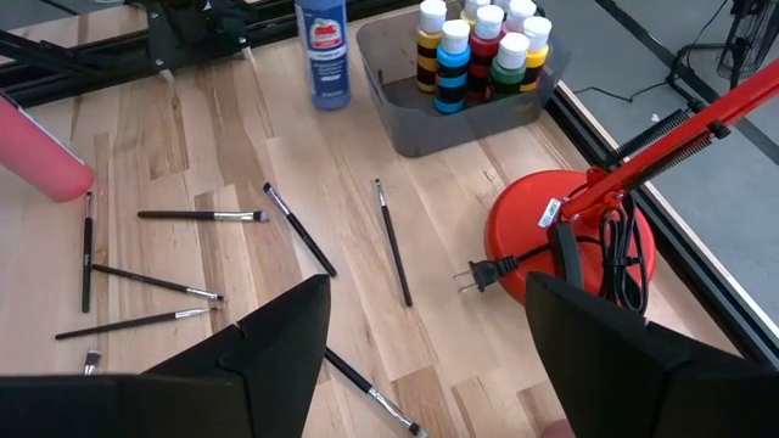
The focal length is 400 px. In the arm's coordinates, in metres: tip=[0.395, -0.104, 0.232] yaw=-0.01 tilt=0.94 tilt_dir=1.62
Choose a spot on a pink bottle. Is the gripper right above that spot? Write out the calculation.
Pink bottle: pixel (37, 157)
Going straight down, the gripper lands at: (435, 410)
Gap right in the image ≈ -0.368 m
Gap up in the image ≈ 0.209 m
Image right, in the arm's axes = (cos(yaw), sin(yaw)) = (cos(-0.01), sin(-0.01)) = (1.000, -0.010)
Image up, in the arm's axes = (-sin(yaw), cos(yaw)) = (0.010, 1.000)
Move = gap right × image right + gap up × image up = -0.368 × (1.000, -0.010) + 0.209 × (0.010, 1.000) = (-0.366, 0.213) m
Goal = tip + move = (0.395, -0.104) + (-0.366, 0.213) = (0.029, 0.109) m
Length of the move = √((-0.366)² + 0.213²) = 0.423 m
Lined up (within 0.02 m)? 0.423 ≥ 0.02, so no
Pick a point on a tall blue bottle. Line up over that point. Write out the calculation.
Tall blue bottle: pixel (323, 31)
Going straight down, the gripper lands at: (435, 410)
Gap right in the image ≈ -0.096 m
Gap up in the image ≈ 0.333 m
Image right, in the arm's axes = (cos(yaw), sin(yaw)) = (cos(-0.01), sin(-0.01)) = (1.000, -0.010)
Image up, in the arm's axes = (-sin(yaw), cos(yaw)) = (0.010, 1.000)
Move = gap right × image right + gap up × image up = -0.096 × (1.000, -0.010) + 0.333 × (0.010, 1.000) = (-0.093, 0.334) m
Goal = tip + move = (0.395, -0.104) + (-0.093, 0.334) = (0.302, 0.230) m
Length of the move = √((-0.093)² + 0.334²) = 0.347 m
Already lined up (within 0.02 m)? 0.347 ≥ 0.02, so no
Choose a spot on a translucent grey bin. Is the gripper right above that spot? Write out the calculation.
Translucent grey bin: pixel (426, 132)
Going straight down, the gripper lands at: (435, 410)
Gap right in the image ≈ 0.004 m
Gap up in the image ≈ 0.246 m
Image right, in the arm's axes = (cos(yaw), sin(yaw)) = (cos(-0.01), sin(-0.01)) = (1.000, -0.010)
Image up, in the arm's axes = (-sin(yaw), cos(yaw)) = (0.010, 1.000)
Move = gap right × image right + gap up × image up = 0.004 × (1.000, -0.010) + 0.246 × (0.010, 1.000) = (0.006, 0.246) m
Goal = tip + move = (0.395, -0.104) + (0.006, 0.246) = (0.401, 0.142) m
Length of the move = √(0.006² + 0.246²) = 0.246 m
Lined up (within 0.02 m)? 0.246 ≥ 0.02, so no
